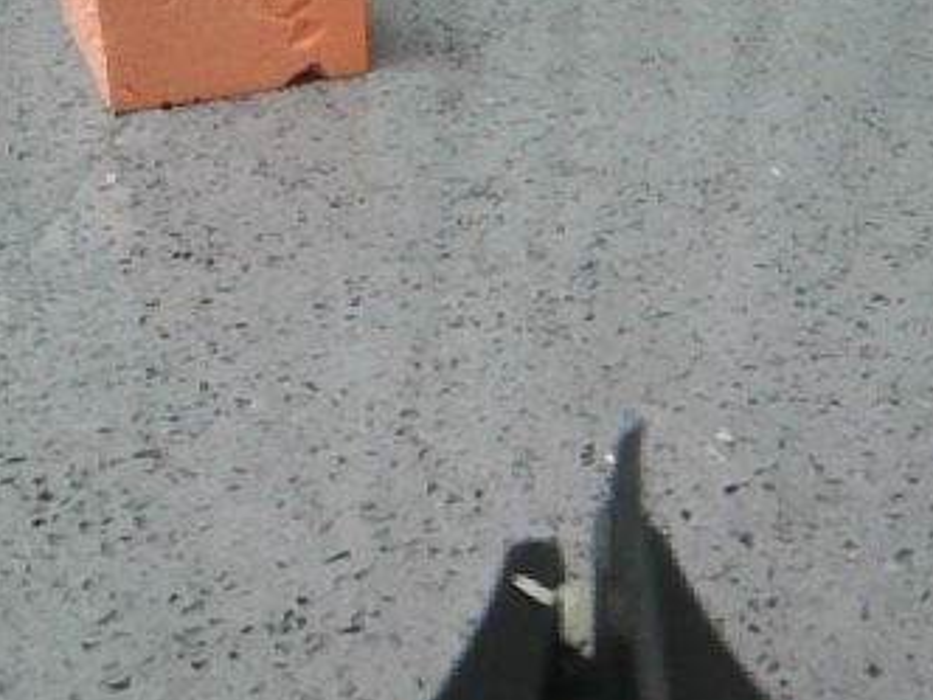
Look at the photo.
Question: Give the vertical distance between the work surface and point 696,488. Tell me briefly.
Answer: Measured up from the work surface, point 696,488 is at 0.0 centimeters.

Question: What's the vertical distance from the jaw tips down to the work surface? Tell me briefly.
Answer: The fingertips are 5.8 centimeters off the work surface.

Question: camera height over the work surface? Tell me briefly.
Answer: The camera is 14.7 centimeters above the work surface.

